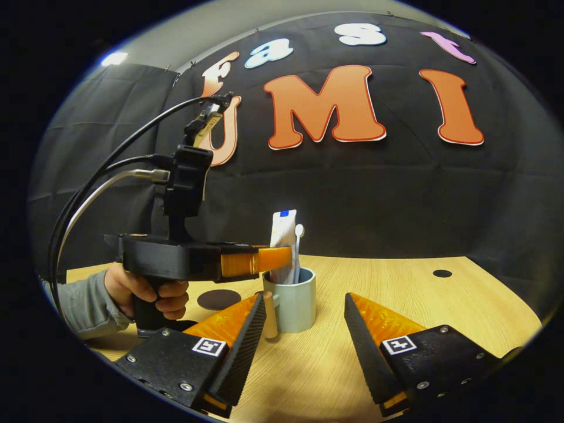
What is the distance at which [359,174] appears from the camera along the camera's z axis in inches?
17.78

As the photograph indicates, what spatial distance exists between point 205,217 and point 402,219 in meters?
0.747

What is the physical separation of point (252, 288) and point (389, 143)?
514mm

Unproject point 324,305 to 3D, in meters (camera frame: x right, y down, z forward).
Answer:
(0.073, 0.193, 0.295)

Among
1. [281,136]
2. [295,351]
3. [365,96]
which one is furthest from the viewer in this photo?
[281,136]

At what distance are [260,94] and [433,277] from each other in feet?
2.532

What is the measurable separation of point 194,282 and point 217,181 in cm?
43.4

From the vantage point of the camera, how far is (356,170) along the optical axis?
45.2 cm

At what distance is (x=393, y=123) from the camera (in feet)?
1.193

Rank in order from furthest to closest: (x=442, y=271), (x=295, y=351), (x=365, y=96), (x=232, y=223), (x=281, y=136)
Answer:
(x=232, y=223) → (x=281, y=136) → (x=365, y=96) → (x=442, y=271) → (x=295, y=351)

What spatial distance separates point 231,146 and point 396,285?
26.71 inches

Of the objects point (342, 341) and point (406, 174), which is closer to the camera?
point (342, 341)

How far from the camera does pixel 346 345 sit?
7.03 inches

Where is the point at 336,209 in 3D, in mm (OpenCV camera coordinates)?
(153, -7, 513)

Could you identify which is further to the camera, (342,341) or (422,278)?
(422,278)

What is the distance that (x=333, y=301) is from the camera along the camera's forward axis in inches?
12.01

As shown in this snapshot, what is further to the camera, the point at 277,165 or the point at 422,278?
the point at 277,165

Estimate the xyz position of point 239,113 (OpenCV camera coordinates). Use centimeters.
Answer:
(-15.8, -38.8, 56.0)

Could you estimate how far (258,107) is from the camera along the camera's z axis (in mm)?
522

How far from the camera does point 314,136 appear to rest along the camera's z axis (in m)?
0.472

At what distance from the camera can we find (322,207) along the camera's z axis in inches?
20.93

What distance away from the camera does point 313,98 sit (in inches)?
17.04

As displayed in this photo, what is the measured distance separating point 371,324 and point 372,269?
0.395 m
